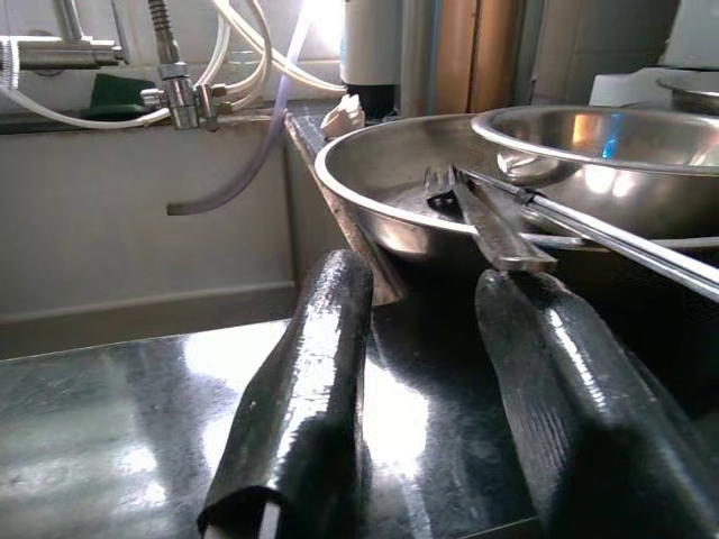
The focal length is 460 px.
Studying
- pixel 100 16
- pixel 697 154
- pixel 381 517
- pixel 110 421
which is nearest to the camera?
pixel 381 517

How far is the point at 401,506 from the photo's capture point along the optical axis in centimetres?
8.8

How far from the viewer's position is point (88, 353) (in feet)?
0.43

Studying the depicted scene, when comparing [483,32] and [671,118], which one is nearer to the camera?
[671,118]

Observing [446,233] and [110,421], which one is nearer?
[110,421]

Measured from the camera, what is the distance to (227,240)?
54.0cm

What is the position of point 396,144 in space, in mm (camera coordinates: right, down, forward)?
(18, -66, 257)

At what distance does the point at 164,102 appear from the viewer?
373mm

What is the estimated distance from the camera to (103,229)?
0.51 metres

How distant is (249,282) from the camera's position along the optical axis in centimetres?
57.0

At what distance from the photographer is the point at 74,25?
44.1 cm

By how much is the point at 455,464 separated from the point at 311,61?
0.50 metres

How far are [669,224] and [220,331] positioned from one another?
0.16 metres

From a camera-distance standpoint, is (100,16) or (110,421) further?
(100,16)

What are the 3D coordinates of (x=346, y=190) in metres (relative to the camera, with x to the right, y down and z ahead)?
(-0.006, -0.026, 0.168)

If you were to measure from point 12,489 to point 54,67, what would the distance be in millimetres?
484

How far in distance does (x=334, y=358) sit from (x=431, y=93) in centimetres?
34.2

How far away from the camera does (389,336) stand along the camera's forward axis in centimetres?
14.0

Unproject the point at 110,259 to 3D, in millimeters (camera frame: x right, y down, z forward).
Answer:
(-293, 0, 520)

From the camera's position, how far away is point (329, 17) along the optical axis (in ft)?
1.66

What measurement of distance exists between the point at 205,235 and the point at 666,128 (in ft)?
1.50

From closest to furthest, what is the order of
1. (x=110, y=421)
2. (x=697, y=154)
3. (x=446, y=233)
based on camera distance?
(x=110, y=421), (x=446, y=233), (x=697, y=154)

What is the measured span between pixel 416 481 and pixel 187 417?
0.191 ft
